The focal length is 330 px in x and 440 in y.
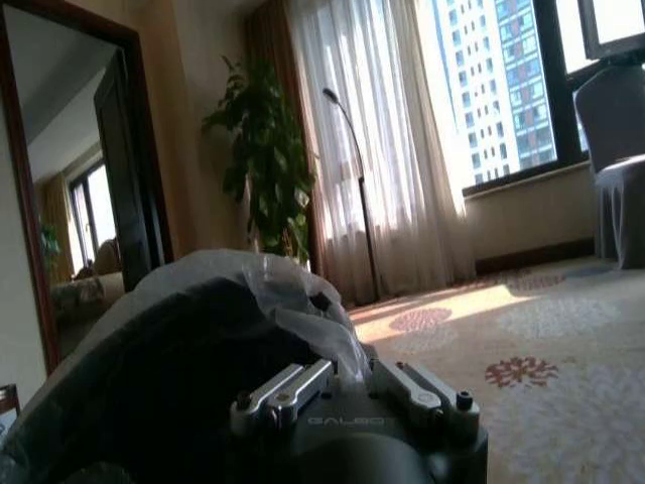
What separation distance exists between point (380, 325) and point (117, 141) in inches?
98.54

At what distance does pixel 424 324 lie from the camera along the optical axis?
174.3cm

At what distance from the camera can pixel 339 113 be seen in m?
2.93

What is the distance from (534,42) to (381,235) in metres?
1.53

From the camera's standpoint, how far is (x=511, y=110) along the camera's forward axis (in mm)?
2440

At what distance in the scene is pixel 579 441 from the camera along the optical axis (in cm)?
69.1

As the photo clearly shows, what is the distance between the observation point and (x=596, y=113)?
2018mm

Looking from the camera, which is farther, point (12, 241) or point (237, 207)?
point (237, 207)

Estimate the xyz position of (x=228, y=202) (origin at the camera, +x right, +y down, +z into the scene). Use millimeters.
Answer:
(-788, -285, 2658)

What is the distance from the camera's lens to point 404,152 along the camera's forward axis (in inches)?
103.79

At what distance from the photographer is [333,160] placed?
2.99m

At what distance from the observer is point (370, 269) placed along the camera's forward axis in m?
2.78

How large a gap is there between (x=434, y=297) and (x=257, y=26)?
2463mm

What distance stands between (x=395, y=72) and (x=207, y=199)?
1669 mm

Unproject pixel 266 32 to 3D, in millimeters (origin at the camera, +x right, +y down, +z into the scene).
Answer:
(-553, -1526, 3069)

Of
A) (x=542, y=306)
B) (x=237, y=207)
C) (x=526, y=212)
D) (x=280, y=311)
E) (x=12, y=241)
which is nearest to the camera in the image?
(x=280, y=311)

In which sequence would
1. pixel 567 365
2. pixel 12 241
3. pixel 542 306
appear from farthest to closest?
pixel 12 241
pixel 542 306
pixel 567 365

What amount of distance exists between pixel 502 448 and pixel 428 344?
2.377 feet

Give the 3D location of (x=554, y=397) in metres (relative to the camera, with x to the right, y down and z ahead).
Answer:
(0.602, 0.292, 0.851)

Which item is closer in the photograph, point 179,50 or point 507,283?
point 507,283

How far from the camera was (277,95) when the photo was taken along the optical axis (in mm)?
2341

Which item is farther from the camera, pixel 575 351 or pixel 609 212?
pixel 609 212

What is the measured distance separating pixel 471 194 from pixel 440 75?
743 mm
